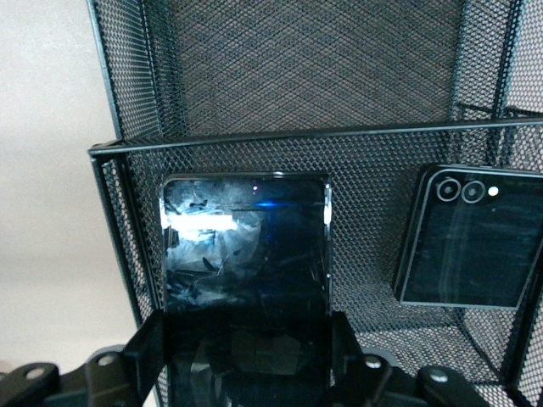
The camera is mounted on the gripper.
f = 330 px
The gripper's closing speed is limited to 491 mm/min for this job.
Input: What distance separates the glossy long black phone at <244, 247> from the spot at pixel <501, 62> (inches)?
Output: Roughly 9.4 in in a straight line.
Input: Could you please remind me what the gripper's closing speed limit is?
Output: The gripper's closing speed limit is 491 mm/min.
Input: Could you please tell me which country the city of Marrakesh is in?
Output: Morocco.
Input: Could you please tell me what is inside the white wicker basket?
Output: The basket is black mesh, not white wicker.
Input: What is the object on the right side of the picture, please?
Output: It is a dark phone with two round camera lenses.
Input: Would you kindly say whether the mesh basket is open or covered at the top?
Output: The mesh basket is open at the top.
